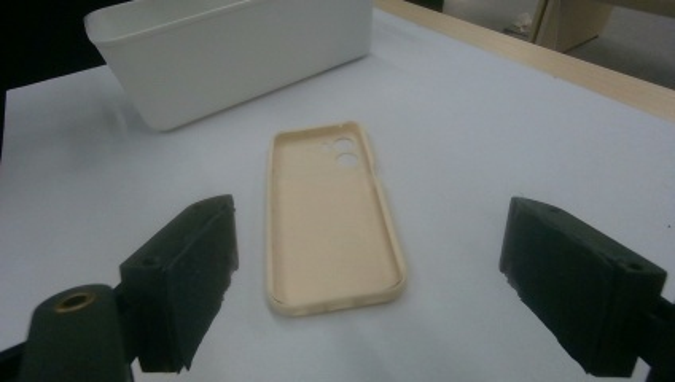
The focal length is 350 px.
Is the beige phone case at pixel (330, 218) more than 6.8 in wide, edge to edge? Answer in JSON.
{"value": false}
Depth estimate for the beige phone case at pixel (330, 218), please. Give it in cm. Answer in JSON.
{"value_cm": 24.2}
